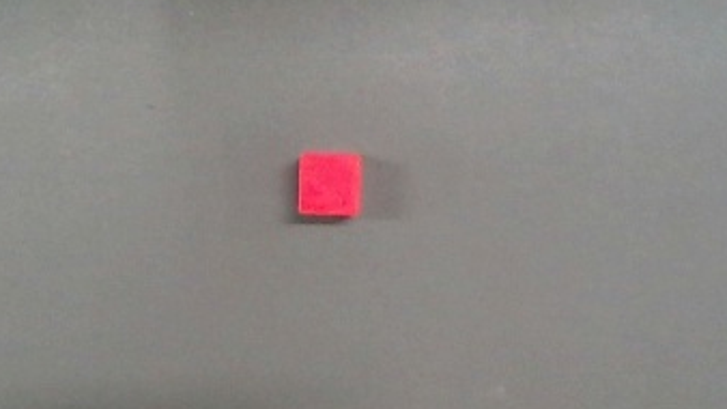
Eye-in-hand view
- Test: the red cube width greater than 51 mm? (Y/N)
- N
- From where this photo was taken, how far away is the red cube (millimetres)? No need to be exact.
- 515 mm
